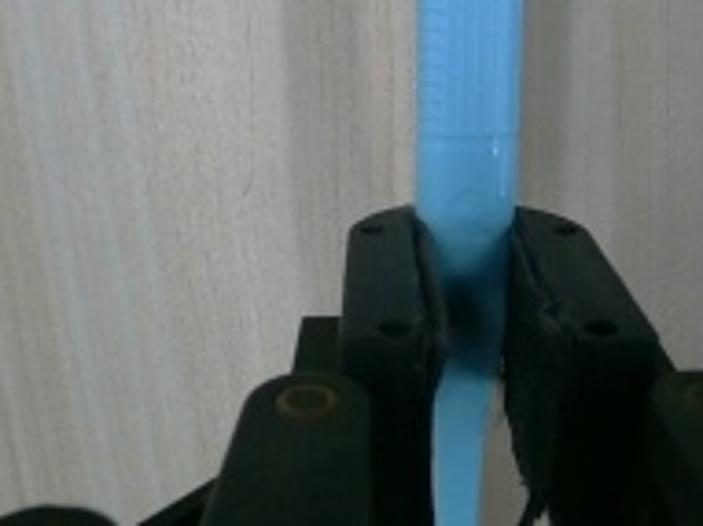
measured distance the spot at (x=23, y=82) to the blue toothbrush at (x=472, y=53) (centimetres) = 9.0
depth of the blue toothbrush at (x=472, y=53) (centimetres) = 7.8
the spot at (x=101, y=9) camera range (centimetres) = 13.2
line length the spot at (x=189, y=226) to the spot at (x=101, y=9) (centimetres) = 3.9
the spot at (x=12, y=38) depth estimate (centimetres) = 13.5
distance between the spot at (x=546, y=480) and the spot at (x=12, y=38) (centimetres) = 11.2
